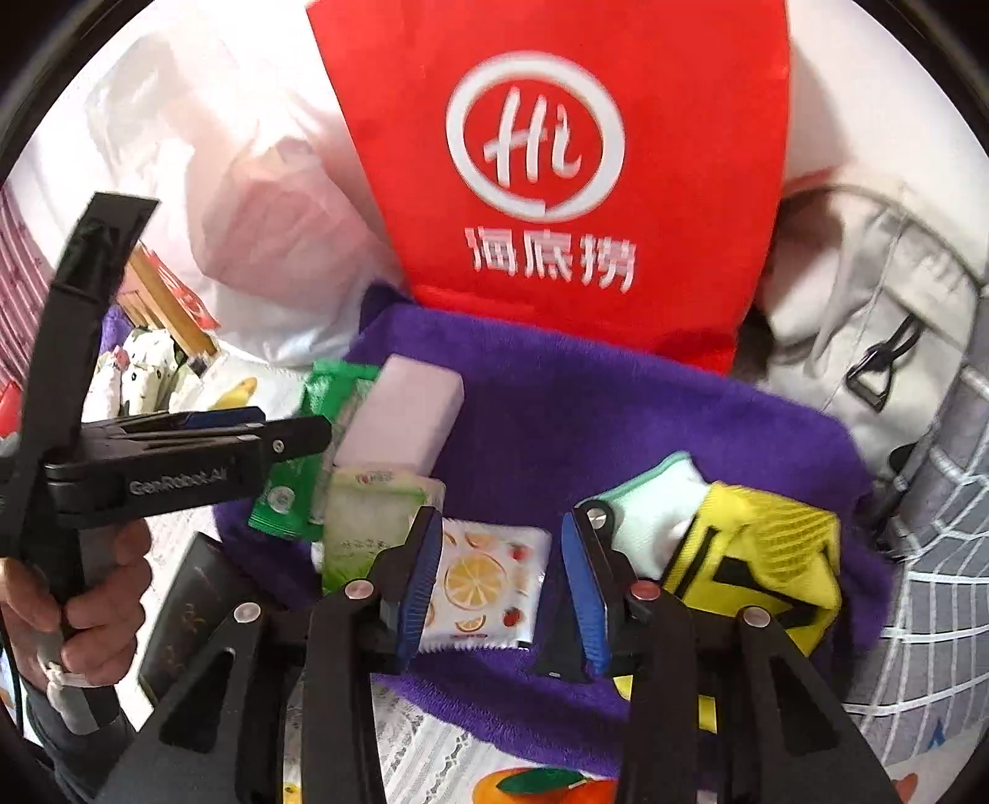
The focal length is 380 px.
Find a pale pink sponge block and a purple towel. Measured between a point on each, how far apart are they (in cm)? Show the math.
Pale pink sponge block: at (403, 422), depth ≈ 20.6 cm
Purple towel: at (561, 420), depth ≈ 22.6 cm
Difference across the image ≈ 9.0 cm
Depth difference = 22.6 - 20.6 = 2.0 cm
Distance = √(difference across the image² + depth difference²) = √(9.0² + 2.0²) = 9.2 cm
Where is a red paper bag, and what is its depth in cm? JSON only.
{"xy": [578, 166], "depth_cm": 13.7}
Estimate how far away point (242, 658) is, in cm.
4.9
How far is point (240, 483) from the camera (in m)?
0.104
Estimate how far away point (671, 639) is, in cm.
6.0
